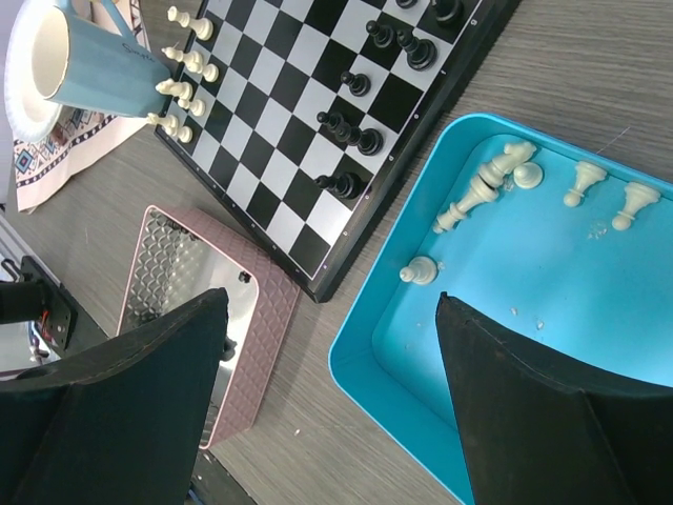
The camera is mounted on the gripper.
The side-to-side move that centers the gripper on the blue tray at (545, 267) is 4.9 inches to the right.
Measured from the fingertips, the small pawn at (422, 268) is 5.4 inches away.
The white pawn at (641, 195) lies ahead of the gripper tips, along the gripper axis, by 2.8 inches.
